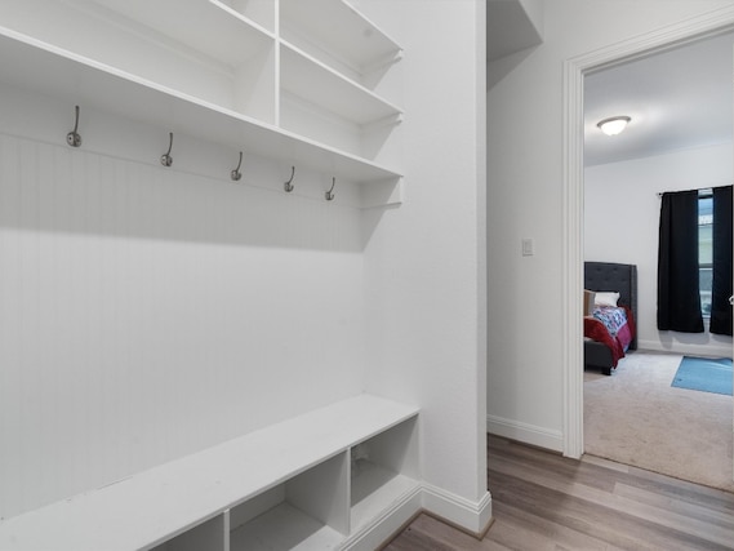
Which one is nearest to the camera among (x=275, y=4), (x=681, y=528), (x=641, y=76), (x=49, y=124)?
(x=49, y=124)

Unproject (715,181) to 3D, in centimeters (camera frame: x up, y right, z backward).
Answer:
(117, 433, -451)

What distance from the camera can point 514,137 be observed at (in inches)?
92.1

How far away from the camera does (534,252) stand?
7.37ft

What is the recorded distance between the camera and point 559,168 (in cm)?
214

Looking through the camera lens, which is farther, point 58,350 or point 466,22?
point 466,22

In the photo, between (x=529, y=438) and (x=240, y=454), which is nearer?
(x=240, y=454)

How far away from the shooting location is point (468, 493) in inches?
59.5

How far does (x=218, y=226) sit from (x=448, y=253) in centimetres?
90

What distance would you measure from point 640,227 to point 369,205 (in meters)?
4.97

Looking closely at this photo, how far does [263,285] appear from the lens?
4.86ft

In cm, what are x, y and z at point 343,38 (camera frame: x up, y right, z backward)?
(104, -10, -165)

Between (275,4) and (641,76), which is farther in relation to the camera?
(641,76)

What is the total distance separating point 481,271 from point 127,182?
1.28 metres

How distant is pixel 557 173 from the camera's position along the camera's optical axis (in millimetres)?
2149

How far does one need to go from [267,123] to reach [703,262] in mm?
5867

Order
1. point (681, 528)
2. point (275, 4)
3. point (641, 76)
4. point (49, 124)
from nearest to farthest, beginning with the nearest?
point (49, 124) → point (275, 4) → point (681, 528) → point (641, 76)

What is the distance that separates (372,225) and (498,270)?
102cm

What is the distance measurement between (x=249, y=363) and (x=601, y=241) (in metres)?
5.61

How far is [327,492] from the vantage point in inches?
53.8

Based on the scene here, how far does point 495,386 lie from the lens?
7.92ft

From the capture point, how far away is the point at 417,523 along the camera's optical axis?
5.13ft

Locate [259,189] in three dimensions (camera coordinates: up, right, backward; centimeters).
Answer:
(34, -41, -147)
